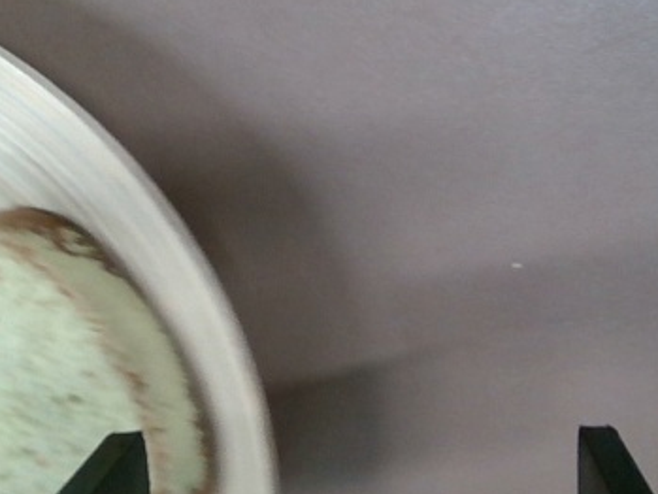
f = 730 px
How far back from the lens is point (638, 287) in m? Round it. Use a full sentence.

Point (638, 287) appears at a camera distance of 0.22 m.

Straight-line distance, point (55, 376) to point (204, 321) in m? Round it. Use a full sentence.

Measured in 3D, the distance from point (55, 376) to point (204, 321) is 0.04 m.

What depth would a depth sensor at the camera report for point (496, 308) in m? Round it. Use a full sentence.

From the viewpoint of this photo, point (496, 308) is 0.22 m away.

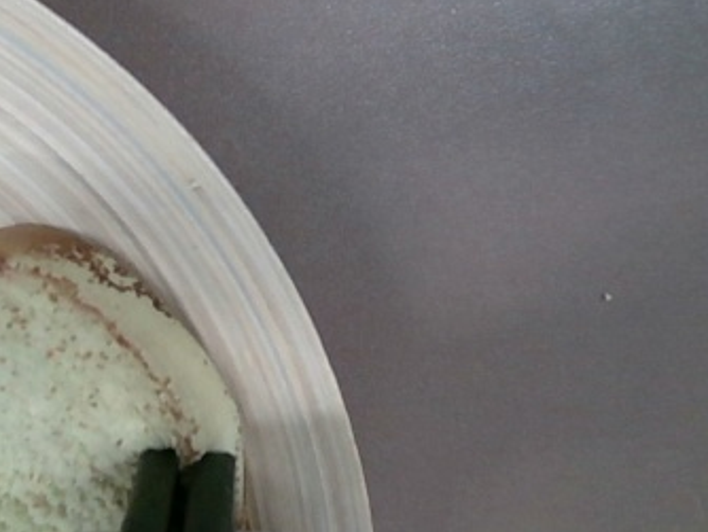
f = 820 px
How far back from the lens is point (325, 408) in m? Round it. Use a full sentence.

Point (325, 408) appears at a camera distance of 0.16 m.

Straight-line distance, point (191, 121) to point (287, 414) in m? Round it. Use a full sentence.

Measured in 3D, the distance from point (191, 121) to point (287, 414) is 0.07 m.

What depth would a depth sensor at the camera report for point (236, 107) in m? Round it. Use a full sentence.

From the viewpoint of this photo, point (236, 107) is 0.19 m away.

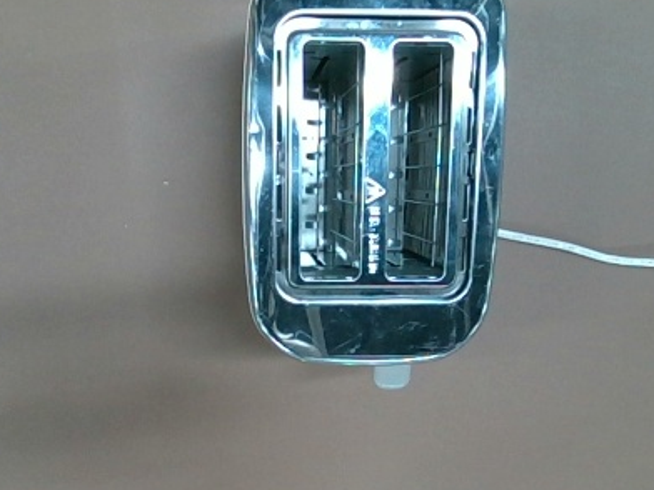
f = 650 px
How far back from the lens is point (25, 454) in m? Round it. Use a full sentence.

Point (25, 454) appears at a camera distance of 0.56 m.

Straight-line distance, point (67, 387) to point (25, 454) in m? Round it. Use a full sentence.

Measured in 3D, the distance from point (67, 387) to point (25, 454) is 0.08 m.

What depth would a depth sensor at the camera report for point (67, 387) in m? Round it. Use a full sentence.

From the viewpoint of this photo, point (67, 387) is 0.56 m away.

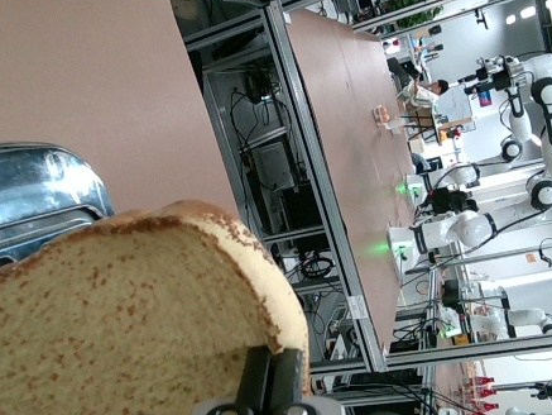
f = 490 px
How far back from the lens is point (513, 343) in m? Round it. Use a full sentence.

Point (513, 343) appears at a camera distance of 1.51 m.

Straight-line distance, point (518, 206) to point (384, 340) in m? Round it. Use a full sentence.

Measured in 3D, the distance from point (518, 206) to point (384, 340) is 0.80 m.

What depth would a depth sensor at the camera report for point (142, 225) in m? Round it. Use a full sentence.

From the viewpoint of this photo, point (142, 225) is 0.16 m away.

